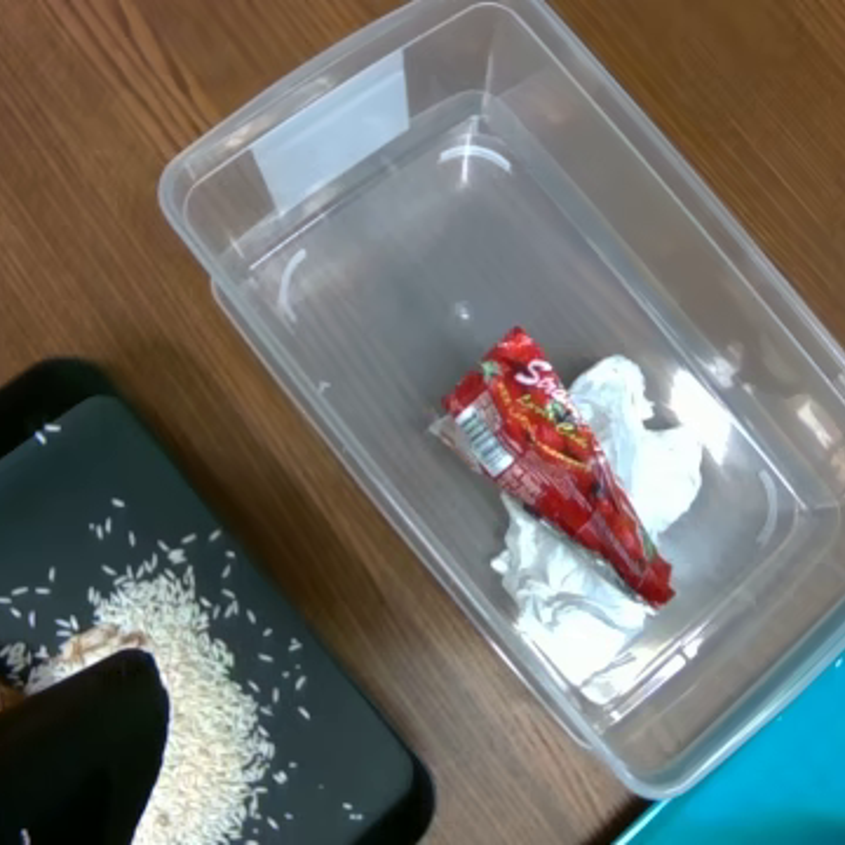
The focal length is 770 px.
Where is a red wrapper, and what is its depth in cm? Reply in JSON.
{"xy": [517, 430], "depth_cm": 33.7}
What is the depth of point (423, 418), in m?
0.398
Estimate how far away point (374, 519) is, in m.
0.388
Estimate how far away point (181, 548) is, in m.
0.368
